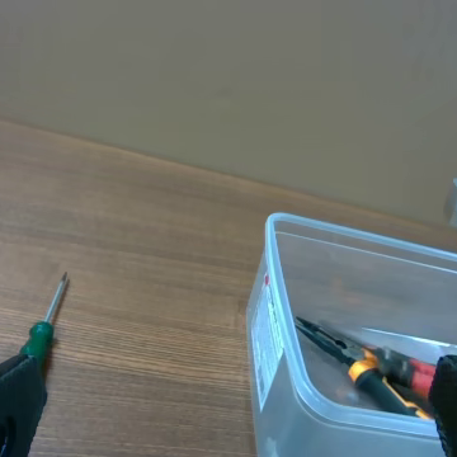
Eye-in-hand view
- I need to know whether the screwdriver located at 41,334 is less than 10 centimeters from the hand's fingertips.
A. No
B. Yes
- A
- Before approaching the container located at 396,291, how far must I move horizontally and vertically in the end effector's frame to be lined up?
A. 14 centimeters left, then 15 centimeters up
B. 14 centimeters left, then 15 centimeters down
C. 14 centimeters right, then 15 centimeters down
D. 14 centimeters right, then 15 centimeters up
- C
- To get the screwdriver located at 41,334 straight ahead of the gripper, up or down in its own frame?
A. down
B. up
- A
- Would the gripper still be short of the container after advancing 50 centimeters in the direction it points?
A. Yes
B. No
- B
